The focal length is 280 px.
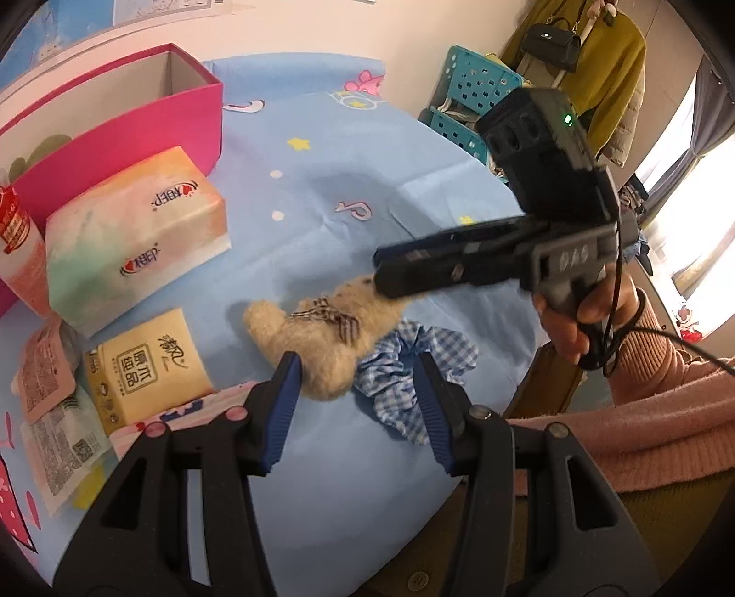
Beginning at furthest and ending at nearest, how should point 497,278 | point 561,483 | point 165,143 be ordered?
point 165,143
point 497,278
point 561,483

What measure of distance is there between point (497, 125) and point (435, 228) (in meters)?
0.125

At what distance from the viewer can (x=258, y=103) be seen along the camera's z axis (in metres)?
0.316

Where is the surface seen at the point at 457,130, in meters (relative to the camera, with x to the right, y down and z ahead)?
(0.289, -0.450, 0.672)

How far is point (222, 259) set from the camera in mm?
183

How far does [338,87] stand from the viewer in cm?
42.2

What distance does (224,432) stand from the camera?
2.59 inches

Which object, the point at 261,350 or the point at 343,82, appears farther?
the point at 343,82

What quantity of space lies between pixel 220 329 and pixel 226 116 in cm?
27.5

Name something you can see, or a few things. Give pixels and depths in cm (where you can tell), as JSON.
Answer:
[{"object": "tan plush bear", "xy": [317, 340], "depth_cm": 13.2}, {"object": "pastel tissue box", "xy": [133, 239], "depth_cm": 11.6}, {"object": "bottle", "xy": [19, 248]}, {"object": "pink open box", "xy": [115, 138]}, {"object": "yellow tissue pack", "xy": [147, 372], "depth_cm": 11.1}, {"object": "blue checked scrunchie", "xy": [384, 374], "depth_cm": 15.5}]

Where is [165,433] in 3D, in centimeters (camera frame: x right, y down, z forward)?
(-5.7, 4.3, 6.2)

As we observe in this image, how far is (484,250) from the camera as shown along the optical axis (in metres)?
0.114

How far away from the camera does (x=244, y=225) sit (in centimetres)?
20.3

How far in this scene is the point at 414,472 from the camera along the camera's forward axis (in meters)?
0.143

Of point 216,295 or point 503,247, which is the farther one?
point 216,295

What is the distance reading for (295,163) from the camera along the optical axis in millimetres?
257

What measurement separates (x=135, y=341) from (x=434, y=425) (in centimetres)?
15.0

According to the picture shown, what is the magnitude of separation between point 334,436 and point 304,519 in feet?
0.179
